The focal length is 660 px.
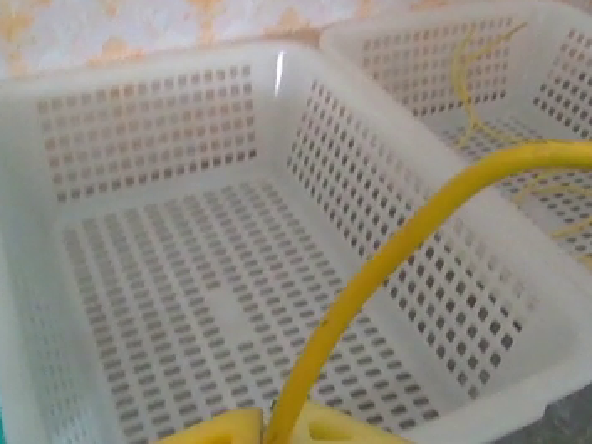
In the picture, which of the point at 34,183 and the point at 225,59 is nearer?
the point at 34,183

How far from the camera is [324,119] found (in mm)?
491

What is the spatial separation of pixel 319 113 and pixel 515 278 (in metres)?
0.207

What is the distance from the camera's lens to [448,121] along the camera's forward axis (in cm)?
62.5

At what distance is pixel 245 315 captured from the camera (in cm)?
43.1

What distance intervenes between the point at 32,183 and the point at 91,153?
4.8 cm

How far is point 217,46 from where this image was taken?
0.507 metres

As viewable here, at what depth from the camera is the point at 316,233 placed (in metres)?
0.495

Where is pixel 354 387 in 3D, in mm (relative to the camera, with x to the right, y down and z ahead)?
(34, 98, 395)

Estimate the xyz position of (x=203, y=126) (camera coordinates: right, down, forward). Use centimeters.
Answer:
(-7.3, -7.5, 51.6)

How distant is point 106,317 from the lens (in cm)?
42.2

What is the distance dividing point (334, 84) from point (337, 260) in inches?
5.03

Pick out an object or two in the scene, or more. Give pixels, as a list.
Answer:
- yellow cable (415, 232)

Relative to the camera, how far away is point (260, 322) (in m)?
0.427

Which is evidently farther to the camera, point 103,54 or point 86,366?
point 103,54

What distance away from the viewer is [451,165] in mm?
400

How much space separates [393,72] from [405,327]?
0.255 m

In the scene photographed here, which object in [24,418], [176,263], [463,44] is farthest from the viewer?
[463,44]
